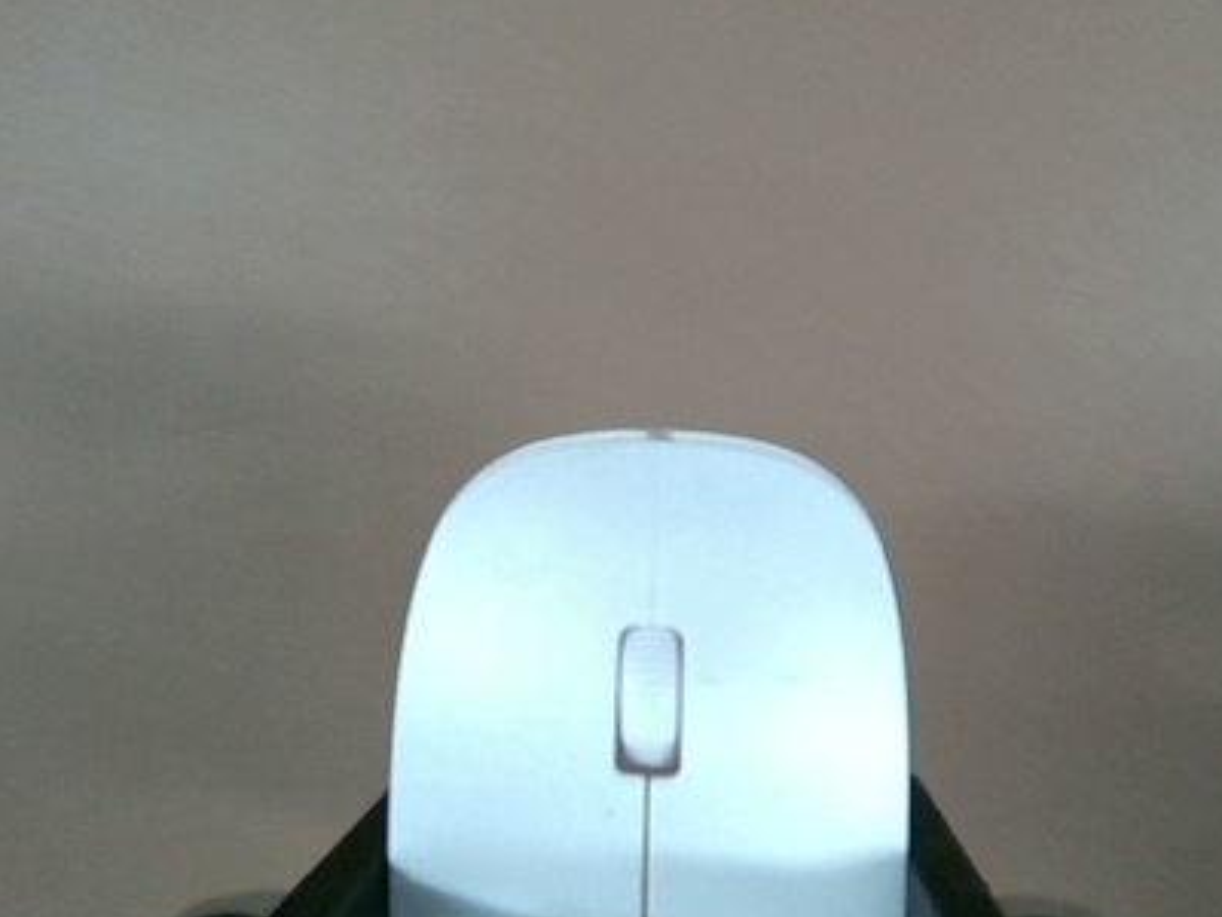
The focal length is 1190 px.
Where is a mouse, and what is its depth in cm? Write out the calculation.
Pixel: (646, 835)
Endpoints: (392, 785), (905, 785)
Span in the image = 905 - 392 = 513 px
Real span ≈ 5.5 cm
Distance = focal length · real span / span in the image = 1190 · 5.5 / 513 = 12.8 cm
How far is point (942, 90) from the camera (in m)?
0.311
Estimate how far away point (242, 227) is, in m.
0.322
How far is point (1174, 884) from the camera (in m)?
0.319
